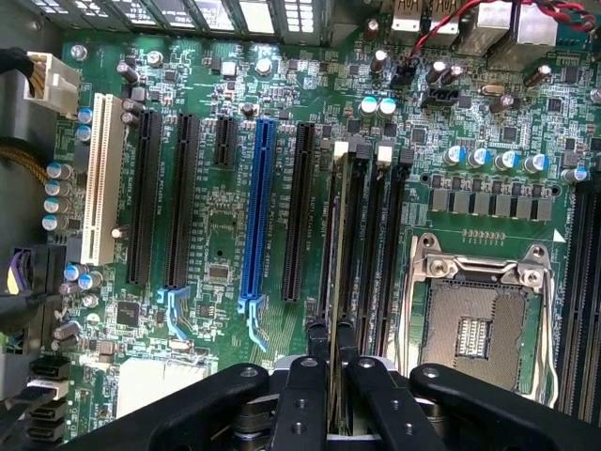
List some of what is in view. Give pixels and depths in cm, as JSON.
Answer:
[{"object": "empty processor socket", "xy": [478, 318], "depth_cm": 18.9}, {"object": "ram", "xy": [336, 236], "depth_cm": 19.1}]

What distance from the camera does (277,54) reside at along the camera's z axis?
19.3 cm

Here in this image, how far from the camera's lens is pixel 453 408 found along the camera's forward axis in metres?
0.093

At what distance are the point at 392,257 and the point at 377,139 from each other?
0.202ft

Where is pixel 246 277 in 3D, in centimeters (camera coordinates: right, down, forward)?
(-2.7, 2.4, 18.8)

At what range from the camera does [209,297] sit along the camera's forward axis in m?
0.198

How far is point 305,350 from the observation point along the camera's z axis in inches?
7.70

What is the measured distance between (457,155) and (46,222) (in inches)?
8.38

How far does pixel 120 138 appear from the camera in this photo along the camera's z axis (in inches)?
7.60

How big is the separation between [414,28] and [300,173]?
87 millimetres

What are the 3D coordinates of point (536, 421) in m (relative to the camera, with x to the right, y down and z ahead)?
(0.050, 0.040, 0.077)

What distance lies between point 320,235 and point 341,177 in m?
0.032

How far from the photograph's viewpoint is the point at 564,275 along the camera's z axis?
18.8 cm

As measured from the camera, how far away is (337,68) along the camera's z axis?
0.192 m

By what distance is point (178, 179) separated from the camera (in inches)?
7.40
